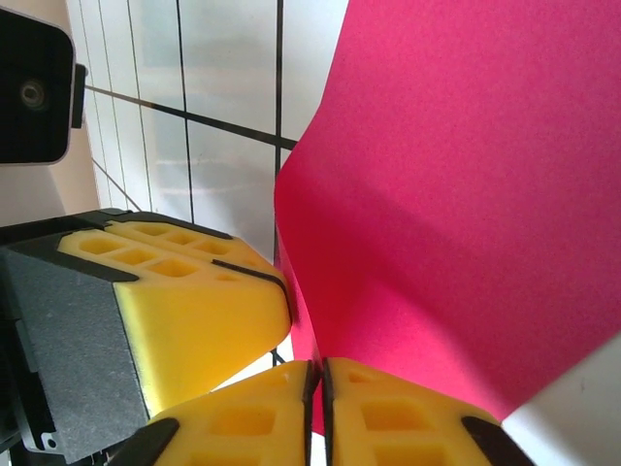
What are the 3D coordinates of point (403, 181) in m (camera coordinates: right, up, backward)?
(0.024, 0.015, -0.101)

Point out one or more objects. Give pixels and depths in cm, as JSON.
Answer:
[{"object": "pink sheet", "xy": [456, 194], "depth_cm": 8.9}]

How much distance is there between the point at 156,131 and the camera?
10.66 inches

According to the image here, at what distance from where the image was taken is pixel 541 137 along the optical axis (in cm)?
7.2

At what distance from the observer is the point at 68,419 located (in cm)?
9.7

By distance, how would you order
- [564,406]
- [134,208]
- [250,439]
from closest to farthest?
[250,439], [564,406], [134,208]

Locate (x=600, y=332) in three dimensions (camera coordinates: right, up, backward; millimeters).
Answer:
(54, -18, -70)

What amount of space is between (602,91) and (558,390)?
0.058 metres

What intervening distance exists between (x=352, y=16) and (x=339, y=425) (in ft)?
0.329

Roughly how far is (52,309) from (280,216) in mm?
84

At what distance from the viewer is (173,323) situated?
0.087m

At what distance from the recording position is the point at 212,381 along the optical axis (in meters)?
0.093

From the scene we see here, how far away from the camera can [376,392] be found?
0.071m

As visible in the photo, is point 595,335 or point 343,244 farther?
point 343,244

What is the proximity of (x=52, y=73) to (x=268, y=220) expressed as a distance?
0.090 meters

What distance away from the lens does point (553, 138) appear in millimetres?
70

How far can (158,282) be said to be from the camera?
0.290ft

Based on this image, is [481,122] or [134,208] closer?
[481,122]
